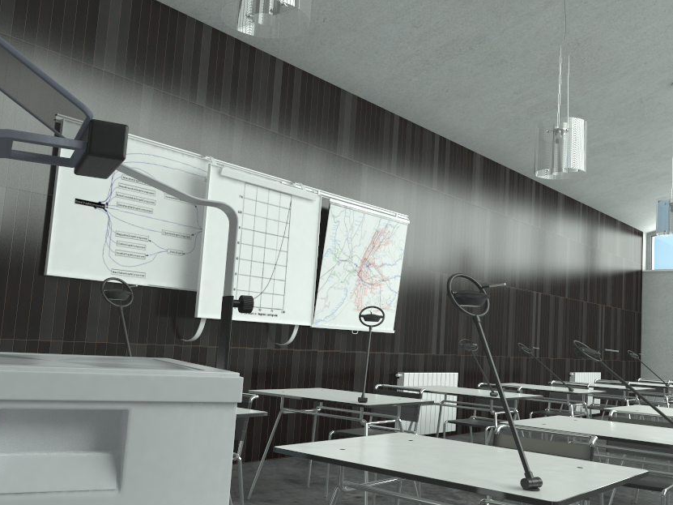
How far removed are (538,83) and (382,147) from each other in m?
1.67

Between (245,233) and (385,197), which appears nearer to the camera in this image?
(245,233)

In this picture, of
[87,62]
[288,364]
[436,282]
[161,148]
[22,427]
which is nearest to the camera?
[22,427]

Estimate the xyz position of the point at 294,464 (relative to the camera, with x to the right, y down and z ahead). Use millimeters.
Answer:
(-328, 1654, 5555)

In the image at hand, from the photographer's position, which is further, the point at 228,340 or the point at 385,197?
the point at 385,197

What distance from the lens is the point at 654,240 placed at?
13.4m

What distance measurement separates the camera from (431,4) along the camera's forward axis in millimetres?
5665

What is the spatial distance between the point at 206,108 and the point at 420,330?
3.35m

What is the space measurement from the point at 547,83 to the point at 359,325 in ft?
10.1

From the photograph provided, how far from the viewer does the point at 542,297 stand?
9763 millimetres

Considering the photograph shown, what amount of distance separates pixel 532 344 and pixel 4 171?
23.6 ft

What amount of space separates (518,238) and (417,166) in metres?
2.42

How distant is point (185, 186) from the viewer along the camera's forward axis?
5092mm

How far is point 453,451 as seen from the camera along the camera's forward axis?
2.32 m

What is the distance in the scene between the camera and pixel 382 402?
157 inches

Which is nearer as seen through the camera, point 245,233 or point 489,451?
point 489,451

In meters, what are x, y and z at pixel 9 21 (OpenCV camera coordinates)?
(-1.92, -1.35, 4.23)

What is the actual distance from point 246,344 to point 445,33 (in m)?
3.05

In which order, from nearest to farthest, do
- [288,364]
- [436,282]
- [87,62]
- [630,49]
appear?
[87,62] < [288,364] < [630,49] < [436,282]

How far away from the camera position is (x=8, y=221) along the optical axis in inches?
162

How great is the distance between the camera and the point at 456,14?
19.2 ft

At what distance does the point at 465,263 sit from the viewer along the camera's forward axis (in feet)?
26.8

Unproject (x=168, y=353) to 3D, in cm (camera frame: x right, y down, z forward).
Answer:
(-117, 70, 496)
